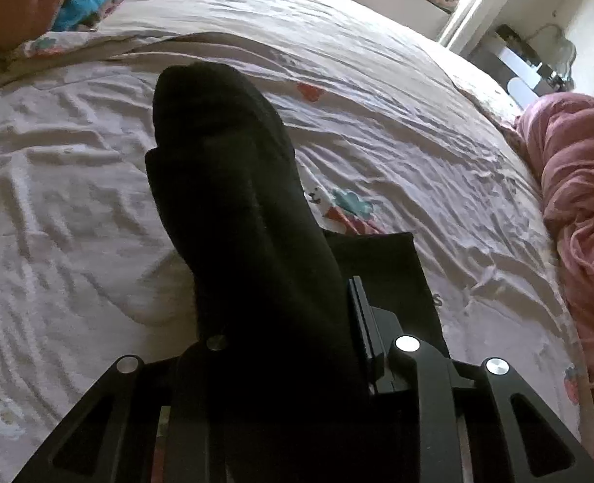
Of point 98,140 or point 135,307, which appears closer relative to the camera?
point 135,307

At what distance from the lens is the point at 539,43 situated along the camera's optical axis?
5.793 feet

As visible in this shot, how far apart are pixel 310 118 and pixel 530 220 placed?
550 mm

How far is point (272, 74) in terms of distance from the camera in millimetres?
423

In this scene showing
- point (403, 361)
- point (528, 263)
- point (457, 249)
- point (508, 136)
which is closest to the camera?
point (403, 361)

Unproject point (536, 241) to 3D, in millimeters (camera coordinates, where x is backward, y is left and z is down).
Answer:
(-512, -526, 14)

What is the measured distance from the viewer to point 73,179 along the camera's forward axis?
0.240m

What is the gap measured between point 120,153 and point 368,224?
0.295 m

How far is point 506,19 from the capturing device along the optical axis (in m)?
1.776

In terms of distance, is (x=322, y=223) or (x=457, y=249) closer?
(x=322, y=223)

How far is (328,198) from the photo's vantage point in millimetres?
345

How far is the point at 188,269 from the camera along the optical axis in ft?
0.820

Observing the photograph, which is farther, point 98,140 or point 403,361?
point 98,140

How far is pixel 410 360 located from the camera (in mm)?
72

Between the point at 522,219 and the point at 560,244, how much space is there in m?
0.162

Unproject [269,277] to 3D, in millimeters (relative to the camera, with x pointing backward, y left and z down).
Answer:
(-87, 8, 10)

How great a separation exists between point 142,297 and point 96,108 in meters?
0.248

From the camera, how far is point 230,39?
1.379ft

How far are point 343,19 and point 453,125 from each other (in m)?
0.602

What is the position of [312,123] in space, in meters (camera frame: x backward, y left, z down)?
(-0.404, -0.021, -0.167)

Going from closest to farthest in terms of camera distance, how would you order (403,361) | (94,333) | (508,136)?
(403,361), (94,333), (508,136)

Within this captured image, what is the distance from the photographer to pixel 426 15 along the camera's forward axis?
1.975 meters

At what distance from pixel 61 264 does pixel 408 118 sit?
0.579 meters
